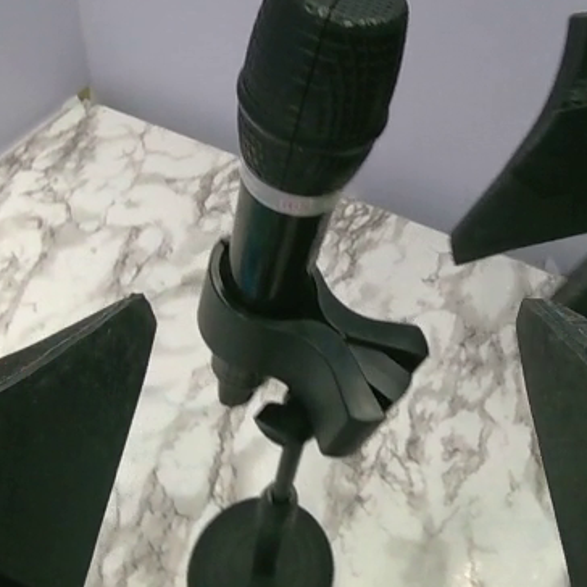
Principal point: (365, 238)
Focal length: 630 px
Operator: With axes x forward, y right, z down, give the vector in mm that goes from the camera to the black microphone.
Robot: (162, -12, -42)
